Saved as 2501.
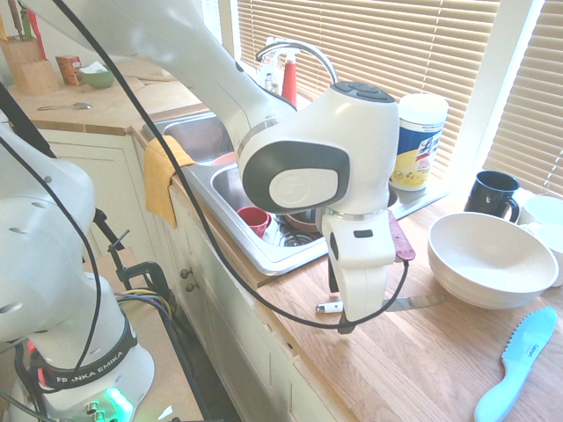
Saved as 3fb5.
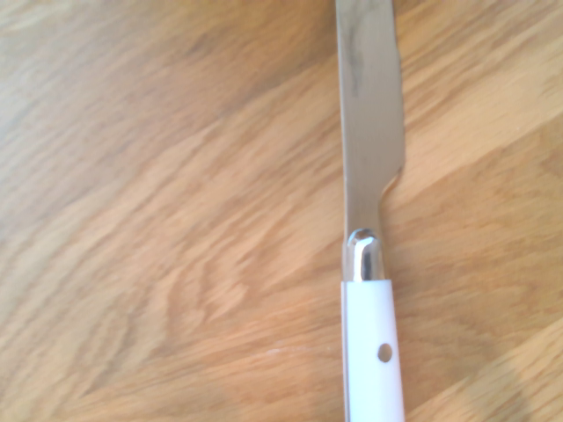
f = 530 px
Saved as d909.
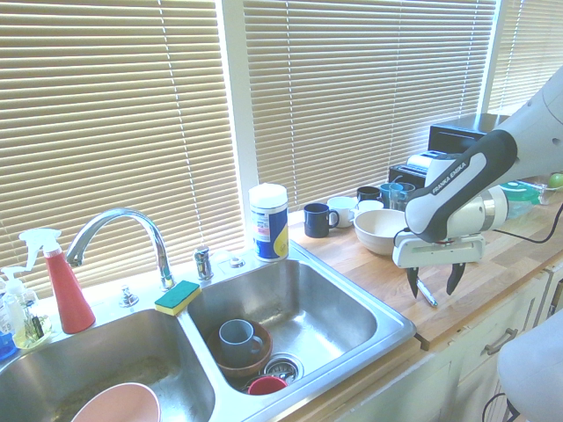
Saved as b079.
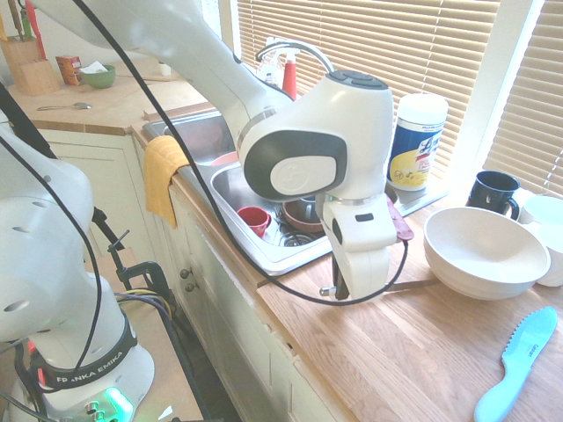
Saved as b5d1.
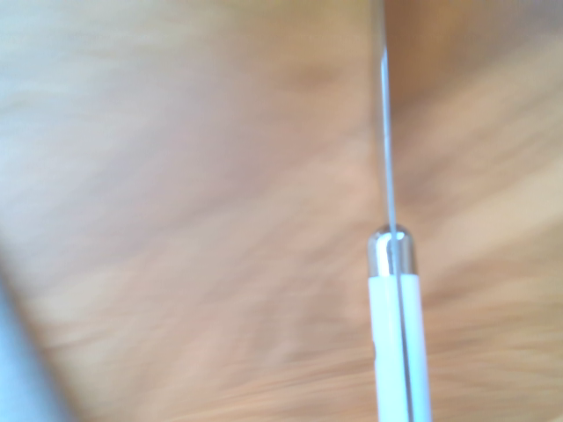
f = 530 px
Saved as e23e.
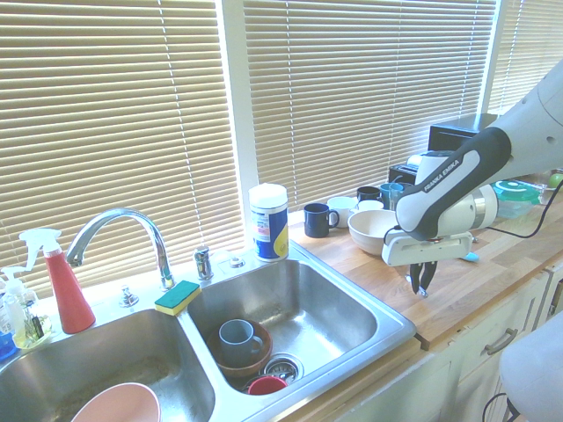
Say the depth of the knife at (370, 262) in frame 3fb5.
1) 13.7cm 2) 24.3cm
1
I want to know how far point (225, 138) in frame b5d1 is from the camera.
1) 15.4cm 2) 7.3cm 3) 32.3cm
1
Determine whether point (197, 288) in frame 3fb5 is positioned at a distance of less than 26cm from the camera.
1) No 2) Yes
2
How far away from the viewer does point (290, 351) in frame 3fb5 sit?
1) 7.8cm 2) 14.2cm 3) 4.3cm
2
